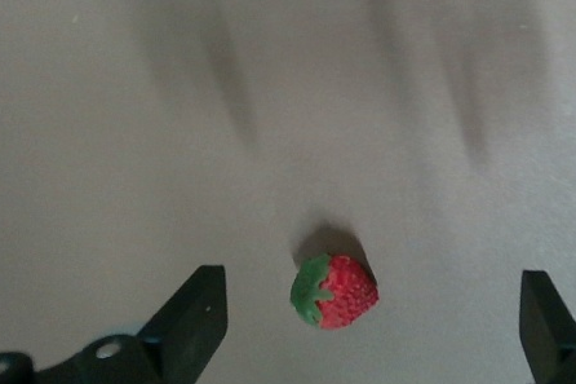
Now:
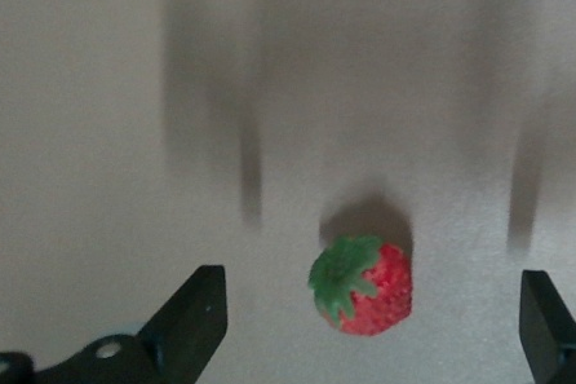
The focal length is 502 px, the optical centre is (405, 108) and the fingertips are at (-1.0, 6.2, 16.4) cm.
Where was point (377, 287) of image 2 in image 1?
[333, 291]
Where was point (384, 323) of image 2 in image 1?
[350, 315]
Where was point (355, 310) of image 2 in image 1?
[322, 313]
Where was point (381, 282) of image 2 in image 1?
[336, 286]
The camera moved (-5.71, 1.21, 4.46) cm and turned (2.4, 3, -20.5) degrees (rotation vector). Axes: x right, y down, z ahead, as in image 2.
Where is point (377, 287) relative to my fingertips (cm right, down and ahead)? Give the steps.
In image 1: (333, 291)
Lens distortion: small
Corrected for the turn = (333, 291) rotated by (-2.4, -3, 20.5) degrees = (240, 274)
Shift in x = 240 - 377 = -137 px
Pixels from centre = 240 - 405 = -165 px
Depth = (focal length * move right - pixels from centre * move ahead) / shift = (502 * (-5.71) - (-165) * 4.46) / (-137) = (-2866.42 - (-735.9)) / (-137) = -2130.52 / (-137) = 15.6 cm
Right of the camera = (x - centre x) * depth / focal length = (377 - 405) * 15.6 / 502 = -0.9 cm
Down from the camera = (y - centre y) * depth / focal length = (287 - 108) * 15.6 / 502 = 5.6 cm
From the fingertips = (right, down, depth) - fingertips = (-0.9, 5.6, 15.6) - (-1.0, 6.2, 16.4) = (0.1, -0.6, -0.8) cm
Would the fingertips close on that exact spot? yes
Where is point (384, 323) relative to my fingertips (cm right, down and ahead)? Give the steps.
In image 1: (350, 315)
Lens distortion: small
Corrected for the turn = (350, 315) rotated by (-2.4, -3, 20.5) degrees = (248, 304)
Shift in x = 248 - 384 = -136 px
Pixels from centre = 248 - 405 = -157 px
Depth = (focal length * move right - pixels from centre * move ahead) / shift = (502 * (-5.71) - (-157) * 4.46) / (-136) = (-2866.42 - (-700.22)) / (-136) = -2166.2 / (-136) = 15.9 cm
Right of the camera = (x - centre x) * depth / focal length = (384 - 405) * 15.9 / 502 = -0.7 cm
Down from the camera = (y - centre y) * depth / focal length = (323 - 108) * 15.9 / 502 = 6.8 cm
From the fingertips = (right, down, depth) - fingertips = (-0.7, 6.8, 15.9) - (-1.0, 6.2, 16.4) = (0.3, 0.6, -0.5) cm
Would the fingertips close on that exact spot? yes
